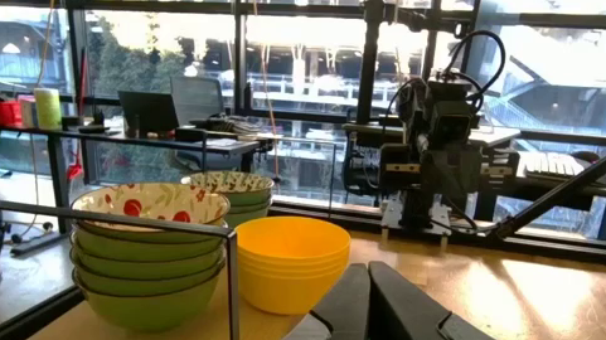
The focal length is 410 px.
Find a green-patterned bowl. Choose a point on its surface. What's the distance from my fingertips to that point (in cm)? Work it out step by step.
Where the fingertips would meet: pixel (362, 284), depth: about 11.0 cm
Green-patterned bowl: pixel (103, 247), depth: about 29.3 cm
Forward = object depth - fingertip depth = 29.3 - 11.0 = 18.3 cm
Right of the fingertips: about -17.0 cm
Down from the fingertips: about 0.6 cm
Straight-line distance = sqrt(forward^2 + right^2 + down^2) = sqrt(18.3^2 + (-17.0)^2 + 0.6^2) = 25.0 cm
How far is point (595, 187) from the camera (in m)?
0.898
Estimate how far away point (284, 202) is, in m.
0.871
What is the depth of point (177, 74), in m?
3.036
